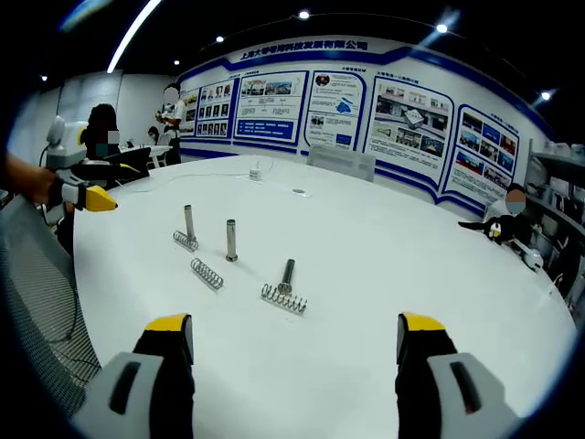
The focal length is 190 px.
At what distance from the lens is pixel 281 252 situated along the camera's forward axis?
0.290 metres

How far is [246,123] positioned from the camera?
258.0cm

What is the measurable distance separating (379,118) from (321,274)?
2.138 meters

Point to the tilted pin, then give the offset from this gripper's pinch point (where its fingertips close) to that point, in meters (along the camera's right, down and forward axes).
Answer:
(288, 275), offset (-0.013, -0.001, 0.107)

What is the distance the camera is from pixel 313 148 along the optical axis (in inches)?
45.38

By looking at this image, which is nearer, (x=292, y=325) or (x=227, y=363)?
(x=227, y=363)

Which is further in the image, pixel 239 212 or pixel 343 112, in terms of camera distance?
pixel 343 112

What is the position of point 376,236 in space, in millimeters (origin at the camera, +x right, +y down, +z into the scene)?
(172, 22, 387)

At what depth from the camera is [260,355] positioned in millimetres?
140

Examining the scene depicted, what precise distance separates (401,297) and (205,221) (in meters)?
0.357

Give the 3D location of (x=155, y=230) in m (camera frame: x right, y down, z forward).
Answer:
(-0.252, 0.008, 0.280)

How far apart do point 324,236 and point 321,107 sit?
2.213 meters

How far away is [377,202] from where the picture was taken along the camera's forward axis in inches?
25.28

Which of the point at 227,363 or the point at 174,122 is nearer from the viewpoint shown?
the point at 227,363

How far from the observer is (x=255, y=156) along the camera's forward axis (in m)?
1.225

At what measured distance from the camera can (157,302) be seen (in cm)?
16.0

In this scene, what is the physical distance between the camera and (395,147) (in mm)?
1781

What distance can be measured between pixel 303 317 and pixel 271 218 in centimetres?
24.5
